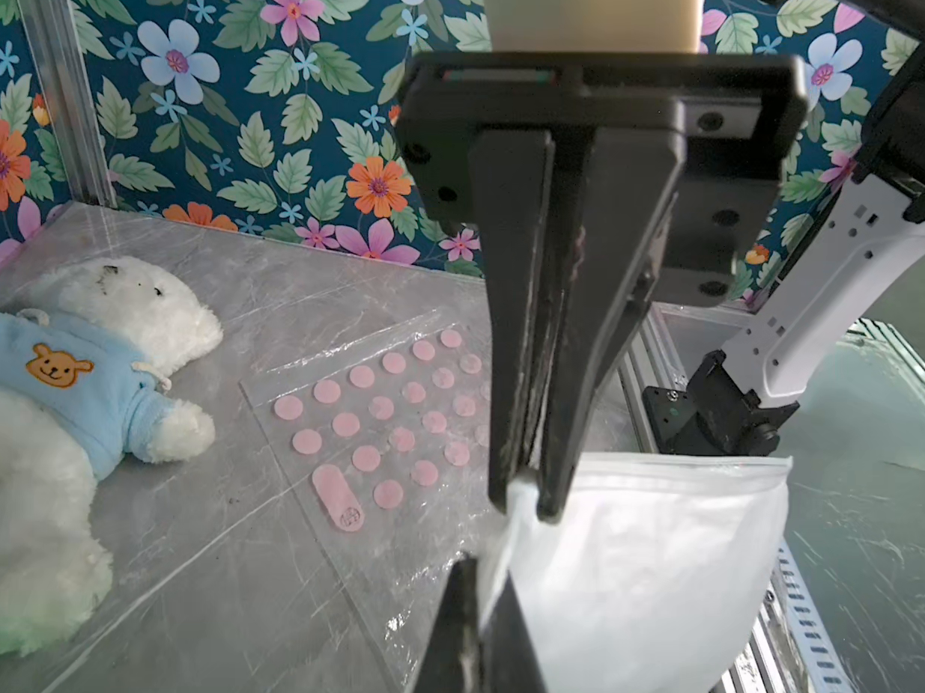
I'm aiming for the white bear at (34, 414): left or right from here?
Left
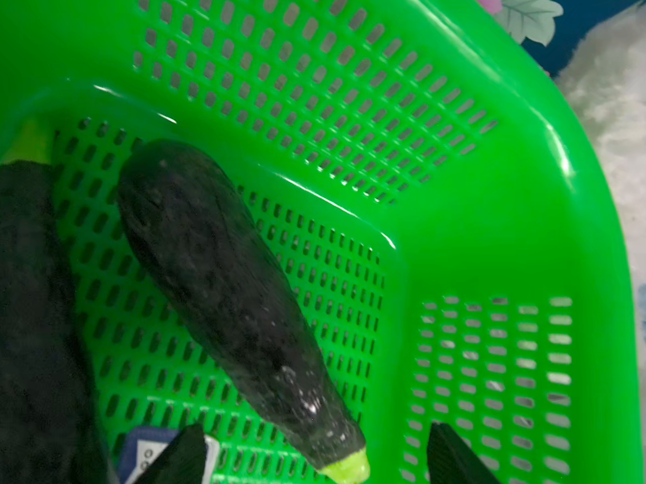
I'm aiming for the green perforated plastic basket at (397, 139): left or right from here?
Right
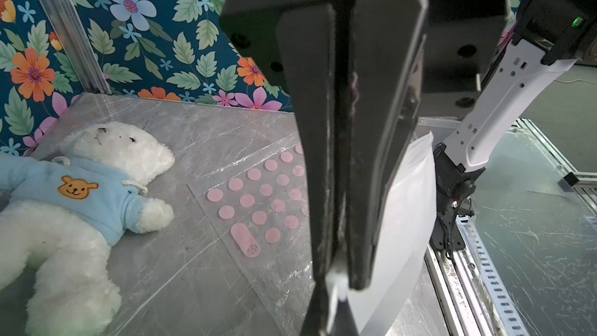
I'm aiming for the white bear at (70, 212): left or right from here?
Left
